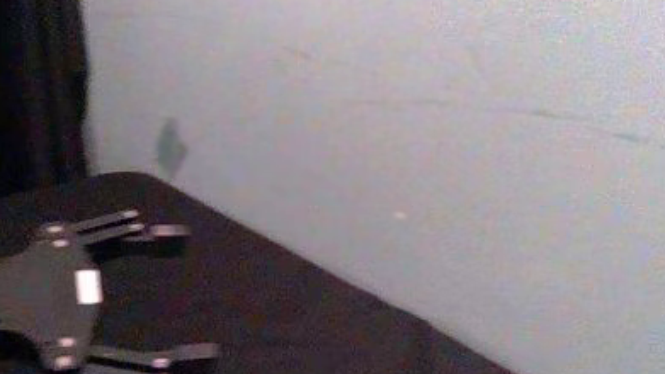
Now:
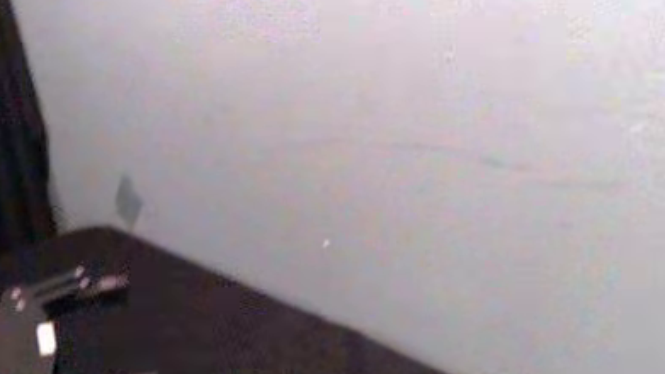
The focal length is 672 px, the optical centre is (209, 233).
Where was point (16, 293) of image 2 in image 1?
[56, 228]
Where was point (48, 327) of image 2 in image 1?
[91, 274]
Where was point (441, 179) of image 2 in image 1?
[561, 154]
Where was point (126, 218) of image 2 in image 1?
[167, 166]
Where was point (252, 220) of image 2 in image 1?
[313, 182]
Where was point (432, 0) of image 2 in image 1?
out of view
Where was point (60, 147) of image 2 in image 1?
[102, 83]
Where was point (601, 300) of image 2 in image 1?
out of view
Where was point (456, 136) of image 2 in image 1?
[592, 105]
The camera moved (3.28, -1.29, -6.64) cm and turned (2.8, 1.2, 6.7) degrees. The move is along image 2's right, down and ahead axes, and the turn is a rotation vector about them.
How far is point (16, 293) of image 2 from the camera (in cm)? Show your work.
In image 1: (56, 228)
Lens distortion: small
With the camera's turn undone = (56, 228) rotated by (-2.8, -1.2, -6.7) degrees = (43, 280)
Parallax in x = 43 - 16 = 27 px
Pixels from centre = 43 - 209 = -166 px
Depth = (focal length * move right - pixels from centre * move ahead) / parallax = (672 * 3.28 - (-166) * (-6.64)) / 27 = (2204.16 - 1102.24) / 27 = 1101.92 / 27 = 40.8 cm
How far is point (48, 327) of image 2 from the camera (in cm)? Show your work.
In image 1: (91, 274)
Lens distortion: small
With the camera's turn undone = (91, 274) rotated by (-2.8, -1.2, -6.7) degrees = (83, 322)
Parallax in x = 83 - 48 = 35 px
Pixels from centre = 83 - 209 = -126 px
Depth = (focal length * move right - pixels from centre * move ahead) / parallax = (672 * 3.28 - (-126) * (-6.64)) / 35 = (2204.16 - 836.64) / 35 = 1367.52 / 35 = 39.1 cm
